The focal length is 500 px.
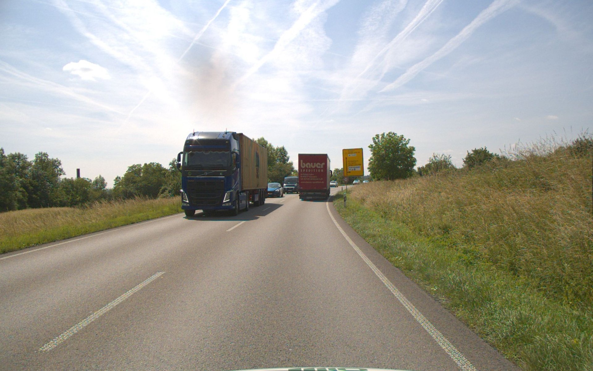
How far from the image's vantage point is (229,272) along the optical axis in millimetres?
8575

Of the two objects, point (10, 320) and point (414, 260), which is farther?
point (414, 260)

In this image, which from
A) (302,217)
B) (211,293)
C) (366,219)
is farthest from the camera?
(302,217)

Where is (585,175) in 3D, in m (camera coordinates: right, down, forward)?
(6.29, -0.15, 11.04)

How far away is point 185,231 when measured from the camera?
1628 centimetres

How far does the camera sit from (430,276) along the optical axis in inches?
317

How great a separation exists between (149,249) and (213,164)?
1232 centimetres

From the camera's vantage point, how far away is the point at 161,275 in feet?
27.2

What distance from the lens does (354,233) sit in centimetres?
1569

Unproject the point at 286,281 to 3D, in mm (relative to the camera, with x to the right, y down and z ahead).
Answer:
(-238, 1482, 7815)

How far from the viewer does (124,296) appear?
6808mm

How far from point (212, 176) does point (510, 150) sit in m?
13.5

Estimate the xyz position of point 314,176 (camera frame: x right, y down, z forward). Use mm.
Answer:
(1133, -464, 43158)

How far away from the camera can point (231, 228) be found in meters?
17.0

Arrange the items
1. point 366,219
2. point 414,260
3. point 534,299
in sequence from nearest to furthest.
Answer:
point 534,299, point 414,260, point 366,219

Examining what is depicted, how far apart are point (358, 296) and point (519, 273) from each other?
11.7 ft

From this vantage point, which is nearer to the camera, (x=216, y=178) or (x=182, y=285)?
(x=182, y=285)

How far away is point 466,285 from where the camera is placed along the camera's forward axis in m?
7.04

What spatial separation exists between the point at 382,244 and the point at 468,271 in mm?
4504

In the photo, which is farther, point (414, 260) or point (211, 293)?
point (414, 260)

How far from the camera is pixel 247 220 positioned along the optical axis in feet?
66.2

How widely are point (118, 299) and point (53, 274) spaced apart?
257cm

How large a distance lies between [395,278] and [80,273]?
17.5ft
